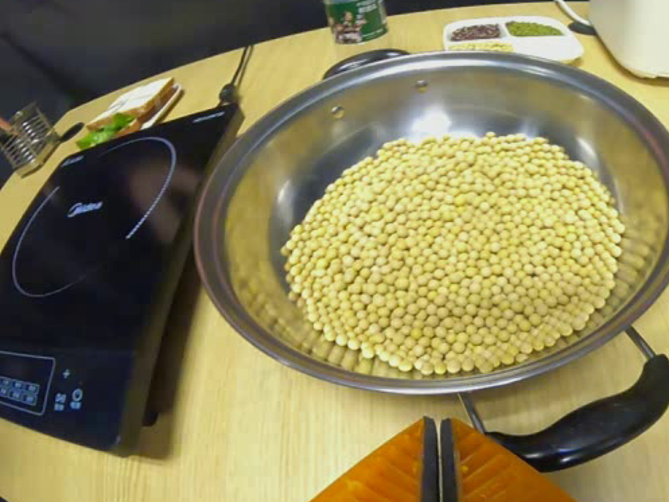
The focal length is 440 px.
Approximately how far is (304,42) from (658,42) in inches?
19.68

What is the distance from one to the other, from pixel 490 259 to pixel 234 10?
691 mm

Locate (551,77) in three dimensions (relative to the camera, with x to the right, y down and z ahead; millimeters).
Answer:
(131, -126, 226)

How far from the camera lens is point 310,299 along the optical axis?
23.4cm

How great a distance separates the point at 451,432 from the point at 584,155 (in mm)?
205

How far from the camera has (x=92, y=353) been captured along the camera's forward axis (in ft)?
0.698

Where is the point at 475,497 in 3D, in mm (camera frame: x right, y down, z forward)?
(32, 72, 89)

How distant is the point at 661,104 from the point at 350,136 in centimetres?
29.0

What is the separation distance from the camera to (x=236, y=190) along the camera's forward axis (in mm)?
243

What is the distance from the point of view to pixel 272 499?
17.9 cm

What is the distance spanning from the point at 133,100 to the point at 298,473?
1.778 ft

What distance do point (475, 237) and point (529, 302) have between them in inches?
2.11

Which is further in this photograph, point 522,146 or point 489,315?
point 522,146

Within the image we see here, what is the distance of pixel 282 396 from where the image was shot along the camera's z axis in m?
0.220

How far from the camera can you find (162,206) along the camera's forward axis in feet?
0.939

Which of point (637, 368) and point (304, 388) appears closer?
point (637, 368)

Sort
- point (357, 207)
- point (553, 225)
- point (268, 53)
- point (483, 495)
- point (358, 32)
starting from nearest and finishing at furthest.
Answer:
point (483, 495)
point (553, 225)
point (357, 207)
point (358, 32)
point (268, 53)

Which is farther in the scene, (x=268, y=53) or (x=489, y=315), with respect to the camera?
(x=268, y=53)

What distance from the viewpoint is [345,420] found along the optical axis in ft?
0.659

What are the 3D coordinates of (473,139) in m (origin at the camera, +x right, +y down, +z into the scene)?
(0.091, -0.086, 0.272)

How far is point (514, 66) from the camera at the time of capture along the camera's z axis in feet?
0.783

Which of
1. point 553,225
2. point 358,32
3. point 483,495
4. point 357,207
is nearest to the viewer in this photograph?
point 483,495

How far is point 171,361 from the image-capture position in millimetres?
255
